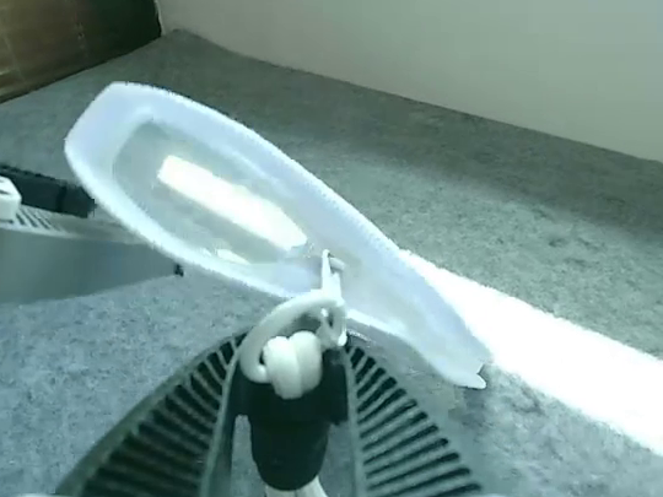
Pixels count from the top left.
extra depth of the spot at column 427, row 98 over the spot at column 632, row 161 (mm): 98
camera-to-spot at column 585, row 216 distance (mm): 398
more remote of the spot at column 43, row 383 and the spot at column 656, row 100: spot at column 656, row 100
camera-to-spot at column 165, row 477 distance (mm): 83
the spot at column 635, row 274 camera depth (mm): 352
